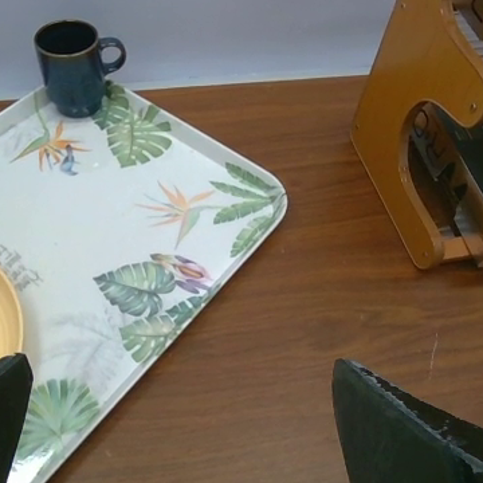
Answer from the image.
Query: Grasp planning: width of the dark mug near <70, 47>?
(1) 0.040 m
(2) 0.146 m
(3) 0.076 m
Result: (3)
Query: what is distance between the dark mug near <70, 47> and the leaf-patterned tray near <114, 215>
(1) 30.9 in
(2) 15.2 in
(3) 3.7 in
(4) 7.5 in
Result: (4)
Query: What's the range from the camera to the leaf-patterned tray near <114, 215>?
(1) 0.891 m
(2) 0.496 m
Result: (2)
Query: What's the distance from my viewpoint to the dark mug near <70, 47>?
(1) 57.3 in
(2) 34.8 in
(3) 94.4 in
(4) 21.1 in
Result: (4)
